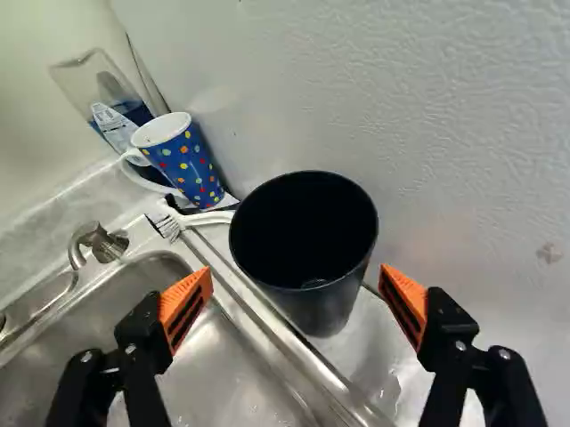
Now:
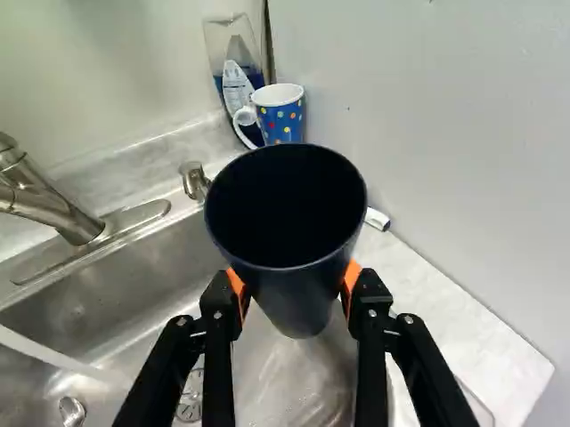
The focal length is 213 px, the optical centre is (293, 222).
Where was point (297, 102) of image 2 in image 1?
[184, 134]
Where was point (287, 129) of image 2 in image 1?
[184, 165]
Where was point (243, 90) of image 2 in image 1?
[125, 130]
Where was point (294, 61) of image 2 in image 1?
[172, 88]
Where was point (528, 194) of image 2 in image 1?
[420, 218]
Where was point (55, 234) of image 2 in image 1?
out of view
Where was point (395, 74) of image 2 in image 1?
[252, 93]
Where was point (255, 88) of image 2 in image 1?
[139, 126]
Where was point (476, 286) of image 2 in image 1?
hidden
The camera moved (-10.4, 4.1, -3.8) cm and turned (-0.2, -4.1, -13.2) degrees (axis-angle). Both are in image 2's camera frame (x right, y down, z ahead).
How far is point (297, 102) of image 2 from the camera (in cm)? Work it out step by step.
Match in image 1: (184, 134)
Lens distortion: small
Without the rotation = (184, 134) rotated by (0.2, 4.1, 13.2) degrees = (224, 116)
Parallax in x = 224 - 297 = -73 px
Pixels from centre = 224 - 293 = -69 px
Depth = (focal length * move right - pixels from centre * move ahead) / parallax = (213 * (-10.4) - (-69) * (-3.8)) / (-73) = (-2215.2 - 262.2) / (-73) = -2477.4 / (-73) = 33.9 cm
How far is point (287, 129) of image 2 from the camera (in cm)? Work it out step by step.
Match in image 1: (184, 165)
Lens distortion: small
Without the rotation = (184, 165) rotated by (0.2, 4.1, 13.2) degrees = (218, 145)
Parallax in x = 218 - 287 = -69 px
Pixels from centre = 218 - 293 = -75 px
Depth = (focal length * move right - pixels from centre * move ahead) / parallax = (213 * (-10.4) - (-75) * (-3.8)) / (-69) = (-2215.2 - 285) / (-69) = -2500.2 / (-69) = 36.2 cm
